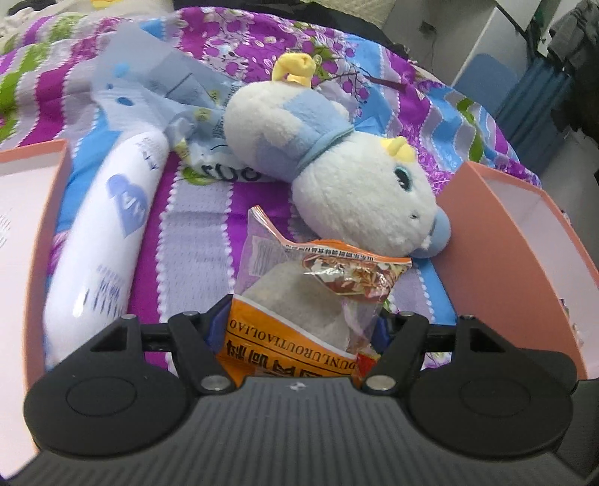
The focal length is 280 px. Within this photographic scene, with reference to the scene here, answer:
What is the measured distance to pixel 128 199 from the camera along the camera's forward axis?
7.04 inches

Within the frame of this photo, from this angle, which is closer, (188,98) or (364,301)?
(364,301)

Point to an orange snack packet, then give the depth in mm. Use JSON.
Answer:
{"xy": [299, 310], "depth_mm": 115}

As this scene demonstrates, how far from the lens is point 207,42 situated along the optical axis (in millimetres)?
316

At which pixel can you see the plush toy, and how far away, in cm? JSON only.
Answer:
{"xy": [337, 164], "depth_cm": 20.8}

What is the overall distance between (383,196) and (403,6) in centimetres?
198.7

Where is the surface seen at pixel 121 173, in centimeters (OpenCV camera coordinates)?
(-13.9, -4.8, 18.3)

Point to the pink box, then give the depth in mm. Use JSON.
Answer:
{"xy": [505, 254], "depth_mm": 215}

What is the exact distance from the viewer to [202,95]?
26.8cm

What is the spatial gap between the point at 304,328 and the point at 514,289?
0.22m

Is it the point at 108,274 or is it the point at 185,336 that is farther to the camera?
the point at 108,274

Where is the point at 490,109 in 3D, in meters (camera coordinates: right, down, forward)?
(1.144, -0.744, 1.253)

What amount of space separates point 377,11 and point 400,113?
1490 mm

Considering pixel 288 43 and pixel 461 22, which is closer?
pixel 288 43

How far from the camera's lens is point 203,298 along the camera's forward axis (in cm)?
20.0

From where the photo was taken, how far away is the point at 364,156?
0.682 feet

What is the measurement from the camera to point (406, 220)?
21.1cm

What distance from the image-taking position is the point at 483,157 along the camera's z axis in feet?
1.97

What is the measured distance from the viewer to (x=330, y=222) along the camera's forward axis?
0.21m

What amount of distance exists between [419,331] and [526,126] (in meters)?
2.47
